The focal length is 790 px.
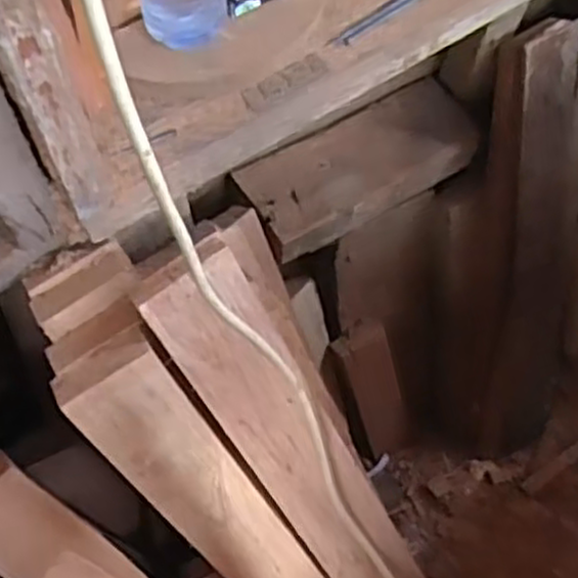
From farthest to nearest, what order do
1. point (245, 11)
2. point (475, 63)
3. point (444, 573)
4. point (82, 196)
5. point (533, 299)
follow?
point (444, 573) → point (533, 299) → point (475, 63) → point (245, 11) → point (82, 196)

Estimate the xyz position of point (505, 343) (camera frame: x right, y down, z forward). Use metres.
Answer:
(0.325, 0.082, 1.191)

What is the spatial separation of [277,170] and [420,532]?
0.685m

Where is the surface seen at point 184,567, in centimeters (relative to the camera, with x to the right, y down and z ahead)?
(-13.5, 36.1, 100.6)

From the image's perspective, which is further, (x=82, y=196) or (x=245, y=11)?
(x=245, y=11)

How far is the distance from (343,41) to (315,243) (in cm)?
28.6

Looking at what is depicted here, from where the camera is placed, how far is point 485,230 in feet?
3.485

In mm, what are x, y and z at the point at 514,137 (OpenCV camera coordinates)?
(276, -185, 984)

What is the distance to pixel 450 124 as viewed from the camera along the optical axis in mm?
998

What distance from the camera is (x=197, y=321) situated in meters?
0.667

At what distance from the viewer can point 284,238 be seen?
901 millimetres

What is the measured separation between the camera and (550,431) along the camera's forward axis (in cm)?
140.8

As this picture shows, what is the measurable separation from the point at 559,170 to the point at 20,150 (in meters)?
0.718

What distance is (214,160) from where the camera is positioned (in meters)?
0.706

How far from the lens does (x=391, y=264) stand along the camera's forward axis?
1.135 meters

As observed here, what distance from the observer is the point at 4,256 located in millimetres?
682

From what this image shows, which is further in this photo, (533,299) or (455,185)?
(533,299)

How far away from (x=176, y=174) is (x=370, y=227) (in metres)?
0.475

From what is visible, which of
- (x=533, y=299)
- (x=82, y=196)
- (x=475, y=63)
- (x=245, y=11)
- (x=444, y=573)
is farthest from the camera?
(x=444, y=573)

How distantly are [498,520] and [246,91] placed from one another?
91.3cm

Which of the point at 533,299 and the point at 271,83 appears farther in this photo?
the point at 533,299

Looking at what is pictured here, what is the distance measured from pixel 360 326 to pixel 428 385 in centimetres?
19.3

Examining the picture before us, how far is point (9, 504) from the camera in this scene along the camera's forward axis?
720mm
